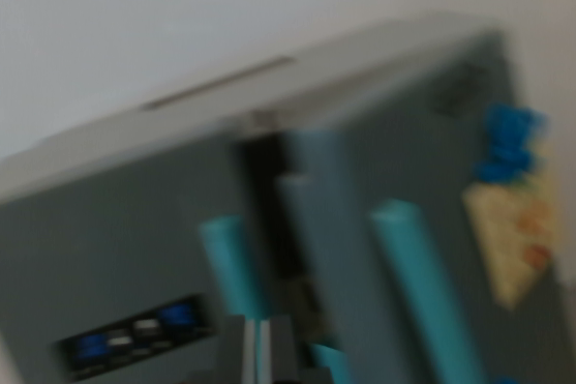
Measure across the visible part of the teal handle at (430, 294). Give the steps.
Actual size ≈ 2.5 cm
Endpoints: (408, 304), (453, 285)
Size in pixels = √((453 − 408)² + (304 − 285)²) = 49 px
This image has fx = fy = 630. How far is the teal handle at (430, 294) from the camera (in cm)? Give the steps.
Depth = focal length × actual size ÷ size in pixels = 630 × 2.5 ÷ 49 = 32.1 cm
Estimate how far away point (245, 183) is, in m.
0.366
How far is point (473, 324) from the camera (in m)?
0.355
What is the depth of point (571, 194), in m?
0.679
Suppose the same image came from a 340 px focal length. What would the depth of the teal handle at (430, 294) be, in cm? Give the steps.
Depth = focal length × actual size ÷ size in pixels = 340 × 2.5 ÷ 49 = 17.3 cm
